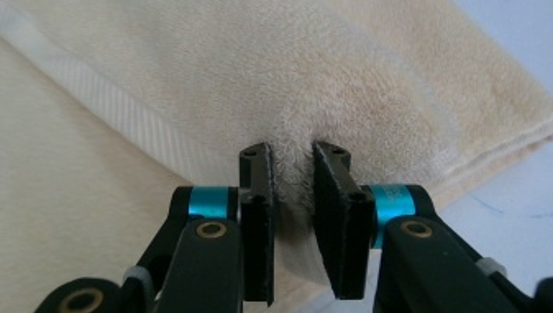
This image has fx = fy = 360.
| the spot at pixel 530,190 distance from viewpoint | 16.4 centimeters |
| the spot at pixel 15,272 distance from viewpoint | 12.6 centimeters |
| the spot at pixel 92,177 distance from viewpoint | 14.5 centimeters |
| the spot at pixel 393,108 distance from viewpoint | 14.7 centimeters |
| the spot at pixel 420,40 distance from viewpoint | 19.4 centimeters |
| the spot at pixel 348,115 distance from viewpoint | 14.1 centimeters |
